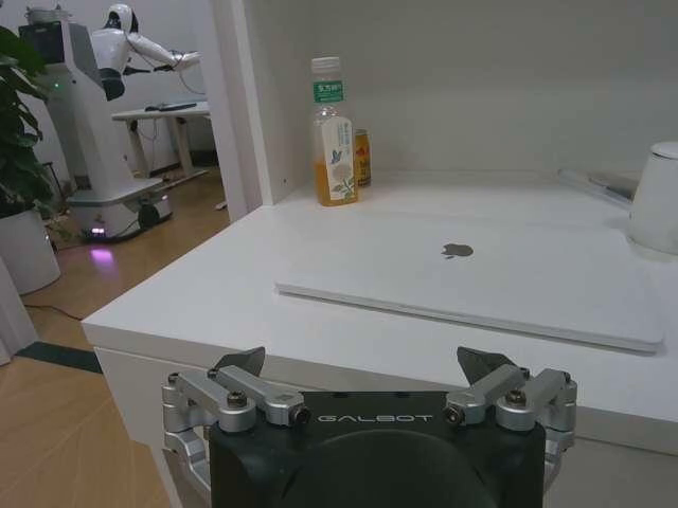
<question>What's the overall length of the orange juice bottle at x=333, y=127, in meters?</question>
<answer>0.202</answer>
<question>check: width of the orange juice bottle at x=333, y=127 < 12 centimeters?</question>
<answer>Yes</answer>
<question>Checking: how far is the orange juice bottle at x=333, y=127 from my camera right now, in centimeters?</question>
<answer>57.7</answer>
